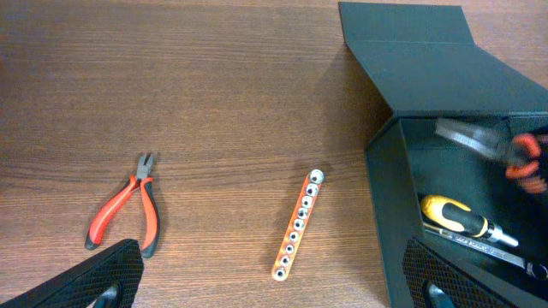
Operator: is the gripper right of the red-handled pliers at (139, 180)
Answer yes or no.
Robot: yes
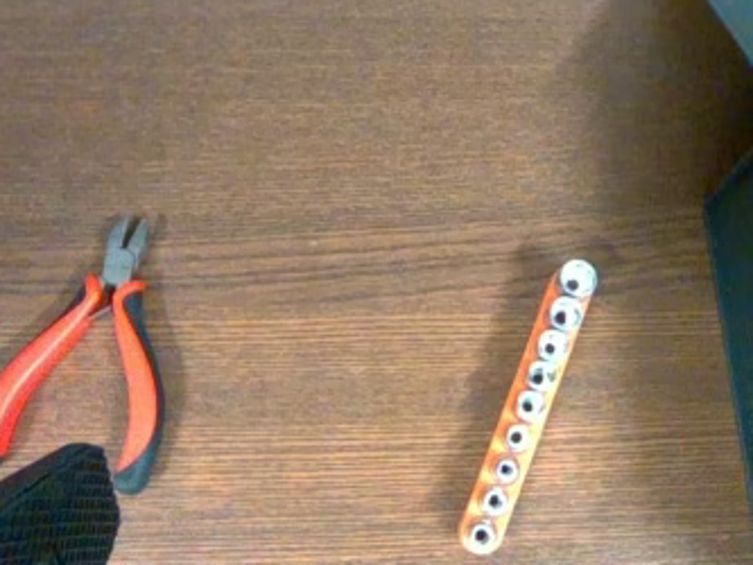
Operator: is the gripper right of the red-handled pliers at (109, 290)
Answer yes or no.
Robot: yes
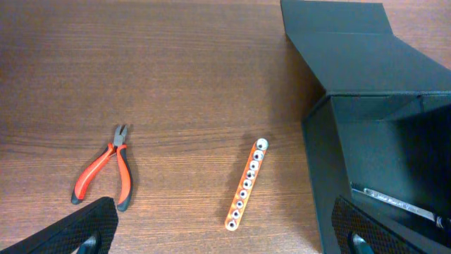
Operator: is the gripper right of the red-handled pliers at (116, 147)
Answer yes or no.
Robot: yes
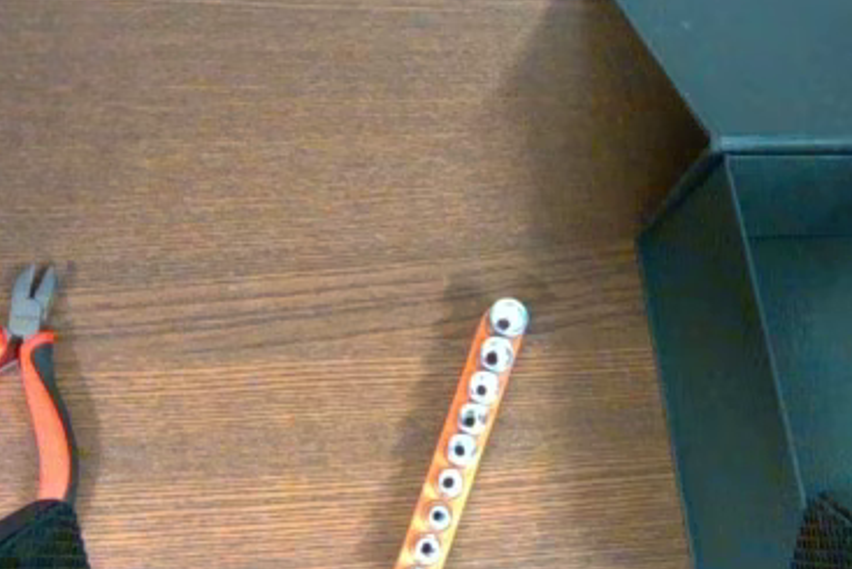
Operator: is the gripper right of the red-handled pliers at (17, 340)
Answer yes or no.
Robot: yes
